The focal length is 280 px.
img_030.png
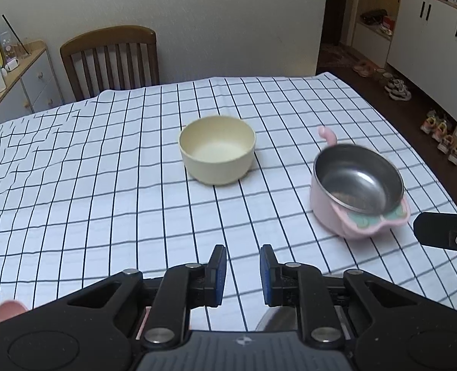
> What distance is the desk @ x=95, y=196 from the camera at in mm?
410 millimetres
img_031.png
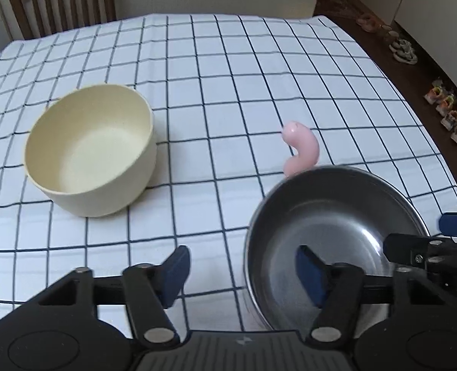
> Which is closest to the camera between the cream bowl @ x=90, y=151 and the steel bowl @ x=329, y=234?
the steel bowl
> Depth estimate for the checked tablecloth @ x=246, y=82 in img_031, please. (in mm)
318 millimetres
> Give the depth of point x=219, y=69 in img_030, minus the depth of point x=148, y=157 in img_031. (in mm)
1061 millimetres
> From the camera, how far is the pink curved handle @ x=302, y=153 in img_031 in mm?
185 millimetres
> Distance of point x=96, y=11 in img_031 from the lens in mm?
782 millimetres
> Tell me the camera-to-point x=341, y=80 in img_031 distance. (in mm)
338 millimetres
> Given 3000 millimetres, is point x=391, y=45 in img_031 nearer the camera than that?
yes
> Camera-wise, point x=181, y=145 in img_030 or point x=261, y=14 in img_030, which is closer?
point x=181, y=145 in img_030
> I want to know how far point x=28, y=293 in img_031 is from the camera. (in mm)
183 millimetres
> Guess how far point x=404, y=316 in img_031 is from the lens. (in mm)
58 millimetres
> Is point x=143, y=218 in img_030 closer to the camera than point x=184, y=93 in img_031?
no
